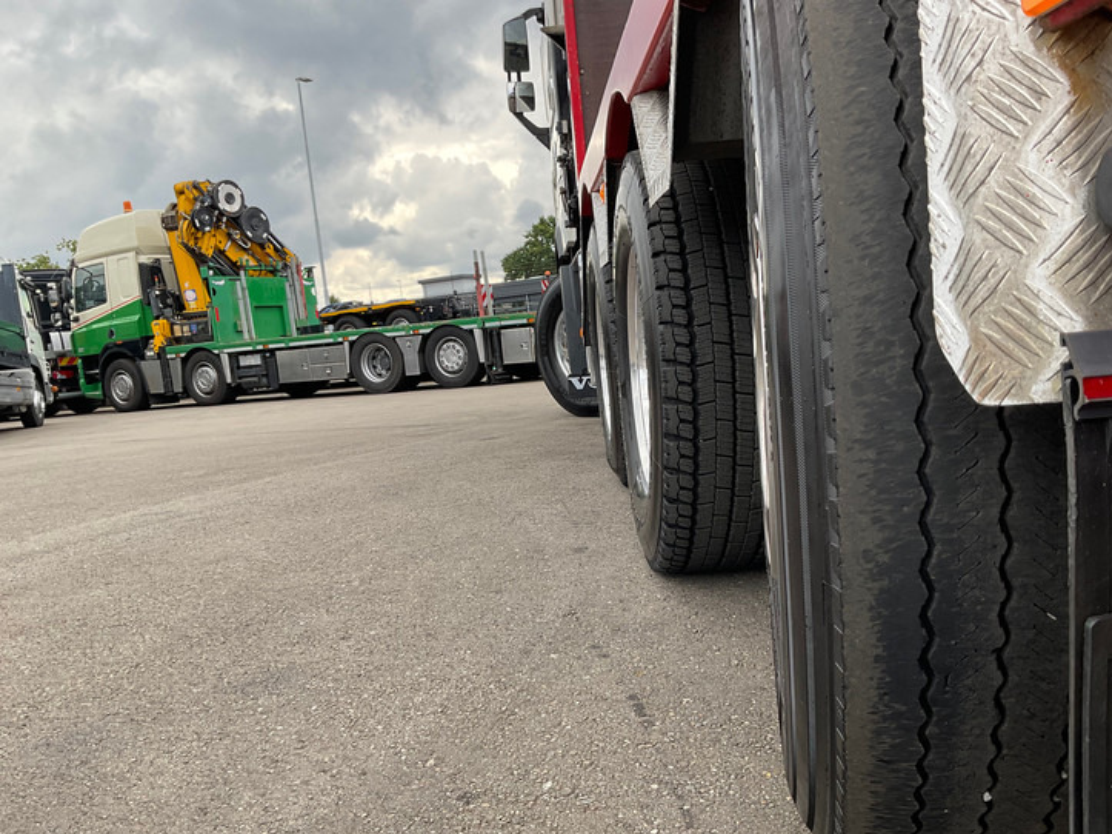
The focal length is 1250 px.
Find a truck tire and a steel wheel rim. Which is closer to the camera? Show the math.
Truck tire: at (688, 370), depth ≈ 276.8 cm
Steel wheel rim: at (637, 374), depth ≈ 340.4 cm
Depths: 276.8 < 340.4
Closer: truck tire
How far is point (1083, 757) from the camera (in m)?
1.620
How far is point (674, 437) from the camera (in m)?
2.817
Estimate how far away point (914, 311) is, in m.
1.714
